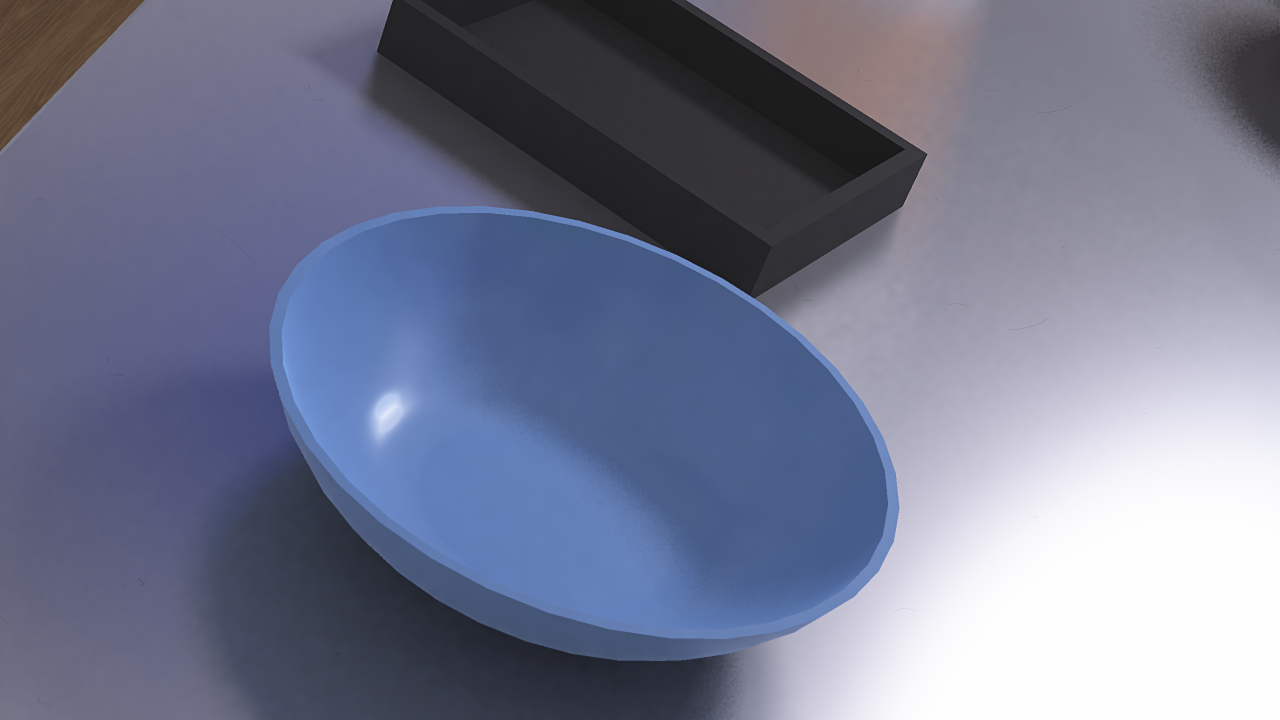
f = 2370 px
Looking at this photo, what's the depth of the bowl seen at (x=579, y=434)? About 630 millimetres
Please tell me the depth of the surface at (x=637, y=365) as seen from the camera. About 643 millimetres
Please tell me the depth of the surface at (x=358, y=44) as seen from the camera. About 763 millimetres
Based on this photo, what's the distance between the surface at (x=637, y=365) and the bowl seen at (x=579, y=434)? About 27 millimetres
